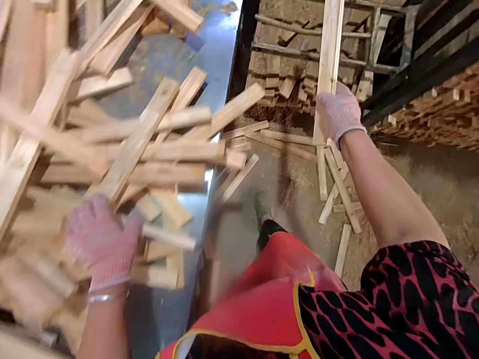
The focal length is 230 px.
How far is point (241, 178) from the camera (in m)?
1.365
